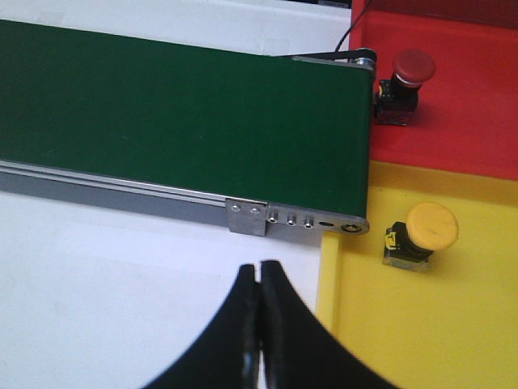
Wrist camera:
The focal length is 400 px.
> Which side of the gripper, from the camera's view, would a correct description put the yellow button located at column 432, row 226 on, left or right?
right
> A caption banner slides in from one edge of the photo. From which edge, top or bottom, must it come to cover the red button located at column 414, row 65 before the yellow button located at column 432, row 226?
top
